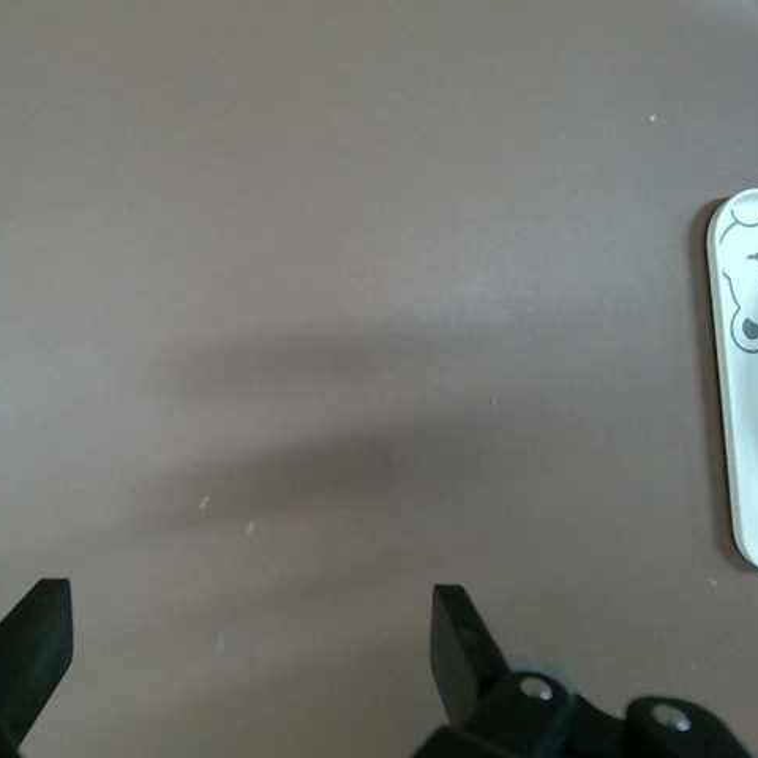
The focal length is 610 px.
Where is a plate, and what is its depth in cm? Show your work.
Position in the image: (752, 225)
Opposite edges: (750, 190), (750, 559)
Size in pixels = 559 - 190 = 369 px
Real size: about 25.6 cm
Distance = focal length * real size / size in pixels = 610 * 25.6 / 369 = 42.3 cm
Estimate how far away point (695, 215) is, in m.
0.420
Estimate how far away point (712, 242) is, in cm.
41.2
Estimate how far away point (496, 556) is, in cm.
39.9
